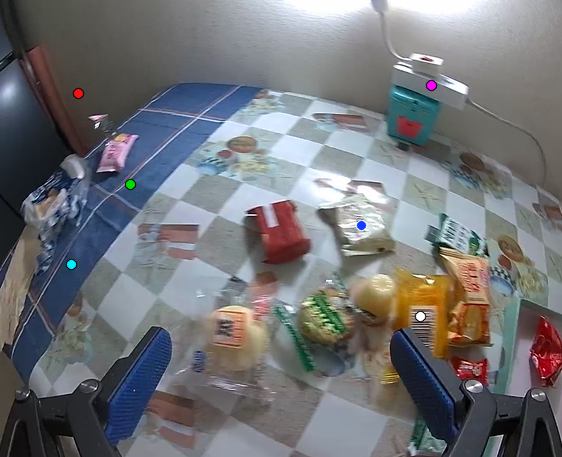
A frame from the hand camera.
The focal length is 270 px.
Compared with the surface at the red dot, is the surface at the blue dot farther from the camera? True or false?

false

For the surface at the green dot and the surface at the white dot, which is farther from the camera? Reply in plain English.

My answer is the surface at the green dot.

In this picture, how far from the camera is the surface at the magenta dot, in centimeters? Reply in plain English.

30.7 centimeters.

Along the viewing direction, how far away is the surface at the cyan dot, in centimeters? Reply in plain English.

Roughly 29.8 centimeters.

